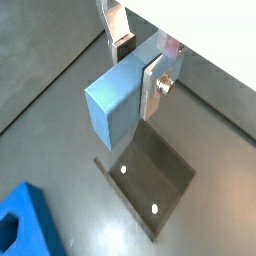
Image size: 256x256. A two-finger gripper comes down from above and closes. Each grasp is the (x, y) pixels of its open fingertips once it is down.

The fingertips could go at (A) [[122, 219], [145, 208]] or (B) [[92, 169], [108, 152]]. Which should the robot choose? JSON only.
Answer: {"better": "A", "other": "off_balance"}

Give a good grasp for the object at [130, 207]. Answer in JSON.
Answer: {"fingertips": [[118, 211], [131, 193]]}

